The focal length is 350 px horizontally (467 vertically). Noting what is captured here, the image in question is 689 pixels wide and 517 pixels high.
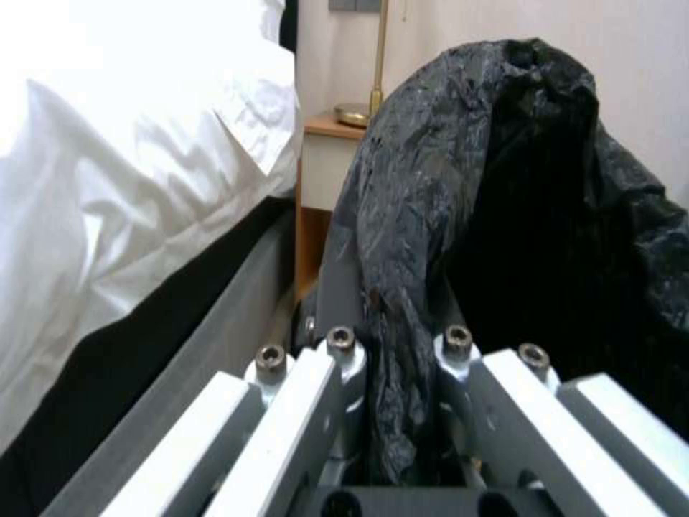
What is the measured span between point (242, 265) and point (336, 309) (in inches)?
31.58

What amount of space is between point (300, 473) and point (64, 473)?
47.8cm

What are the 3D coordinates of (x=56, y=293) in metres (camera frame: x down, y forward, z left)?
(0.024, 0.298, 0.246)

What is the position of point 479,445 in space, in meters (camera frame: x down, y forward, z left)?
(0.035, 0.085, -0.034)

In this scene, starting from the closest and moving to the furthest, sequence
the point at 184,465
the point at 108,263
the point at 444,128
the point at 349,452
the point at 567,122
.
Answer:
1. the point at 184,465
2. the point at 349,452
3. the point at 444,128
4. the point at 567,122
5. the point at 108,263

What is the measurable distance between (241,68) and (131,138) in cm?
25.6

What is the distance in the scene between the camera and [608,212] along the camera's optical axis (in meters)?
0.183

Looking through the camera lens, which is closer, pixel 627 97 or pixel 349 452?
pixel 349 452

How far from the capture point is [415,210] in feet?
0.362

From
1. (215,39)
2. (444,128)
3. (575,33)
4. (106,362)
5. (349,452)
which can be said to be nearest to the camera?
(349,452)

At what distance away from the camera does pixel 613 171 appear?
180 mm

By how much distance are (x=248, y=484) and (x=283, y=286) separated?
110.5cm

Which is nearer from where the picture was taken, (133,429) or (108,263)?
(108,263)

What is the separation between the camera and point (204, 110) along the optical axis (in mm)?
531

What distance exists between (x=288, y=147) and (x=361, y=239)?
0.671 metres

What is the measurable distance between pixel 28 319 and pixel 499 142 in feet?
1.140

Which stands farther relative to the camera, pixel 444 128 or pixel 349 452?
pixel 444 128

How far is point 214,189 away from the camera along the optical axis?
1.786ft

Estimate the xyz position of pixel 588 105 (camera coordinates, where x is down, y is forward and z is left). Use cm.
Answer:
(-5.3, 16.3, -11.6)

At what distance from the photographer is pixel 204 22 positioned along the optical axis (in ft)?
1.955

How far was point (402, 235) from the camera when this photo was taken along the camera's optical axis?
107 mm

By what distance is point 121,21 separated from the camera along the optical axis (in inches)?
18.29

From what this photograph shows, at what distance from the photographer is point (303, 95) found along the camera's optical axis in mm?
1186
